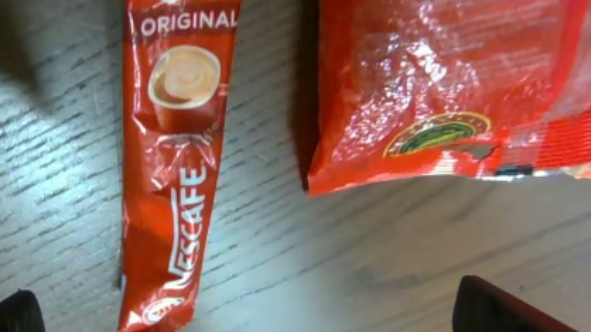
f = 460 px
Could you estimate how far the spot at pixel (123, 219) is from the camera? (in cm) Tell me briefly.
=> I'd say 13.9 centimeters.
Say the depth of the spot at pixel (516, 305). (in cm) Tell me briefly.
=> 8.3 centimeters from the camera.
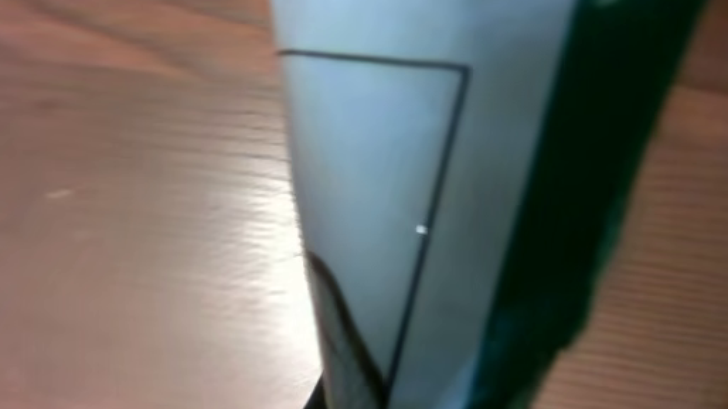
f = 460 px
Could you estimate how far the spot at pixel (119, 381) is from the camera? (in cm) Tell me briefly.
=> I'd say 21.7 centimeters.
Say the depth of the spot at pixel (159, 287). (in cm) Tell me briefly.
=> 19.5 centimeters from the camera.
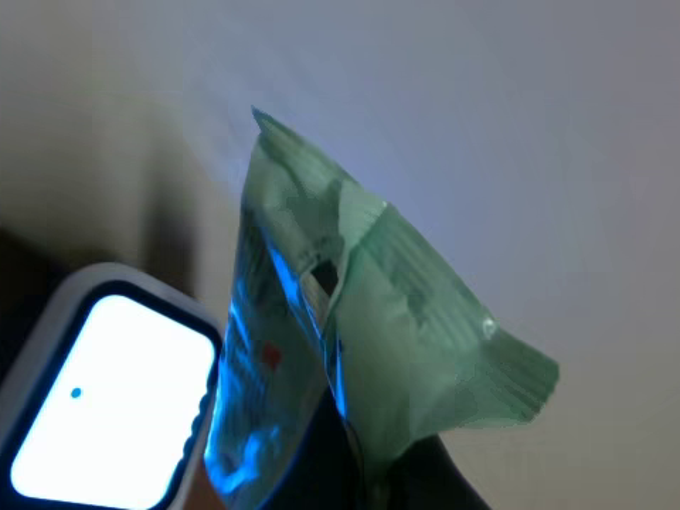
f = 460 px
Could you estimate how far the spot at pixel (539, 278) is from the camera? (in cm) Tell me briefly.
=> I'd say 24.7 centimeters.
Say the depth of the spot at pixel (94, 295). (in cm) Tell me briefly.
=> 18.2 centimeters from the camera.
